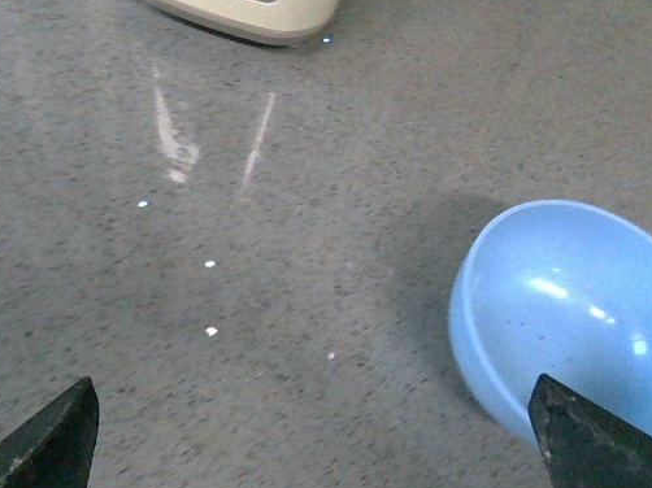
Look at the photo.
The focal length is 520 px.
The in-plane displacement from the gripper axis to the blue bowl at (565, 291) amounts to 166mm right and 81mm down.
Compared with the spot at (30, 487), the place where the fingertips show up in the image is higher.
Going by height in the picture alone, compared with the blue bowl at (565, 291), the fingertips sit lower.
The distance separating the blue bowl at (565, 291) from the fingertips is 255mm.
